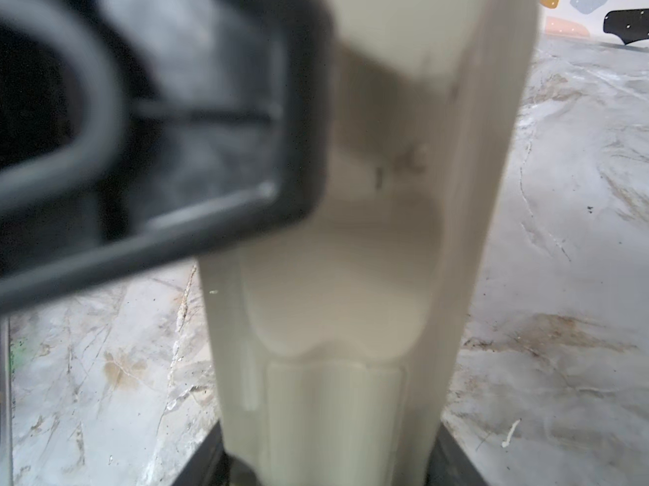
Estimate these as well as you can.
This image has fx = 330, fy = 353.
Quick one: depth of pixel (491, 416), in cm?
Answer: About 20.8 cm from the camera.
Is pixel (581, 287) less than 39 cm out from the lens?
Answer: yes
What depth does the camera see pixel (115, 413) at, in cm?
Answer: 28.7 cm, roughly.
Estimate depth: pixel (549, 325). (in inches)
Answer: 9.0 in from the camera.
